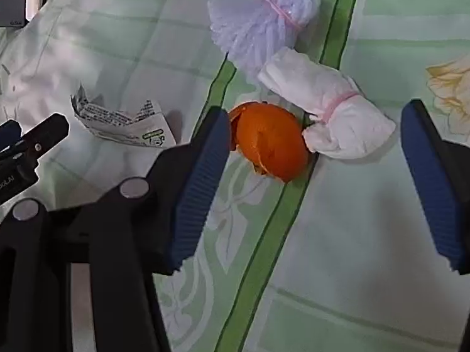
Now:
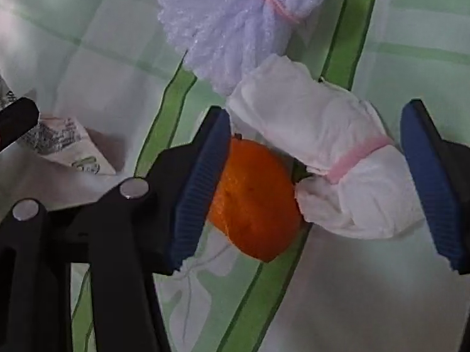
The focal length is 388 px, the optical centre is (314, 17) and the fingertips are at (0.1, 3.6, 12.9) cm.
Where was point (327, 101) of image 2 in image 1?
[319, 73]
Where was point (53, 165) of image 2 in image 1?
[127, 139]
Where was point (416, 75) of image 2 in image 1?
[380, 57]
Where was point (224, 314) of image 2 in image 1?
[256, 228]
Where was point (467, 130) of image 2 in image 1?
[414, 89]
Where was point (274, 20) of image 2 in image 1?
[285, 26]
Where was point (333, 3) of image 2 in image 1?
[325, 16]
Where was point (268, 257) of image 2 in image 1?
[287, 176]
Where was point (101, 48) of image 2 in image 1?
[158, 62]
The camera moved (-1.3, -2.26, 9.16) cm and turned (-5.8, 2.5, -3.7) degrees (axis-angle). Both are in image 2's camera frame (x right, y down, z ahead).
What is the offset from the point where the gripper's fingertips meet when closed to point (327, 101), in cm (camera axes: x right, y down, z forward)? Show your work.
Match in image 1: (319, 73)
Lens distortion: small
Corrected for the turn = (319, 73) rotated by (5.8, -2.5, 3.7) degrees = (300, 33)
Parallax in y = 33 - 101 = -68 px
Pixels from centre = 33 - 17 = 16 px
Depth = (focal length · move down - pixels from centre · move ahead) / parallax = (388 · (-2.26) - 16 · 9.16) / (-68) = (-876.88 - 146.56) / (-68) = -1023.44 / (-68) = 15.1 cm
Right of the camera = (x - centre x) · depth / focal length = (327 - 314) · 15.1 / 388 = 0.5 cm
Down from the camera = (y - centre y) · depth / focal length = (101 - 17) · 15.1 / 388 = 3.3 cm
Offset = (right, down, depth) - fingertips = (0.5, 3.3, 15.1) - (0.1, 3.6, 12.9) = (0.4, -0.3, 2.2) cm
If I closed now, would that point be between the fingertips? no
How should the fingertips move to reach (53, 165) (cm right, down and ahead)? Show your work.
Match in image 1: (127, 139)
Lens distortion: too large to triangulate
Estimated depth ≈ 19.1 cm
Right of the camera ≈ -16.6 cm
Down from the camera ≈ 9.4 cm
Offset = (right, down, depth) - fingertips = (-16.6, 9.4, 19.1) - (0.1, 3.6, 12.9) = (-16.7, 5.8, 6.2) cm
If I closed now, would that point be between the fingertips? no
